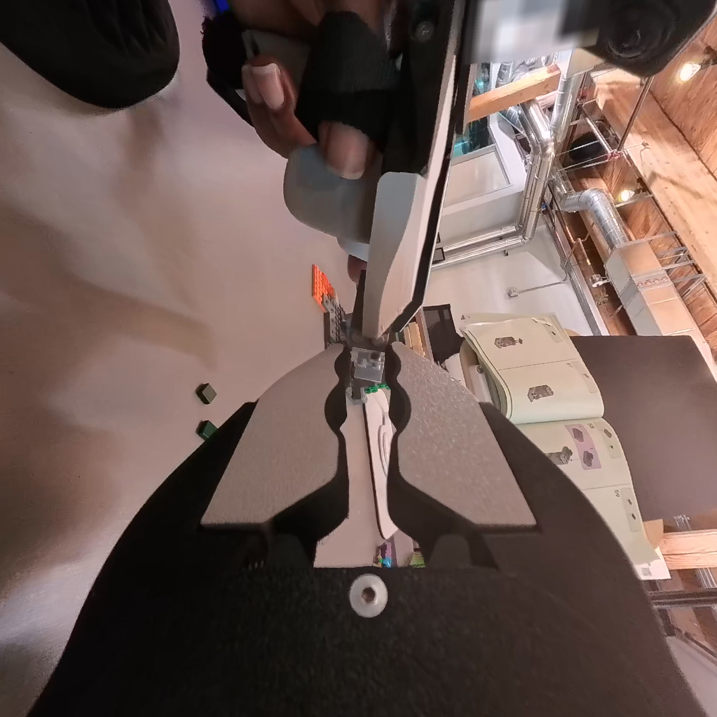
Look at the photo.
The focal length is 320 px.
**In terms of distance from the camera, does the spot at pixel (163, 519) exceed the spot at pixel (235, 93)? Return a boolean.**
false

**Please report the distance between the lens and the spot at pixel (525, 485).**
about 2.7 in

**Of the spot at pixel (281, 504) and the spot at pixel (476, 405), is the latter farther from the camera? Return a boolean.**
true

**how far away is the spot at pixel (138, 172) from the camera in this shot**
about 6.4 in

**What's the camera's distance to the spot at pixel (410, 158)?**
about 4.0 in

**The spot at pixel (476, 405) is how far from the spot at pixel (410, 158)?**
about 3.1 in

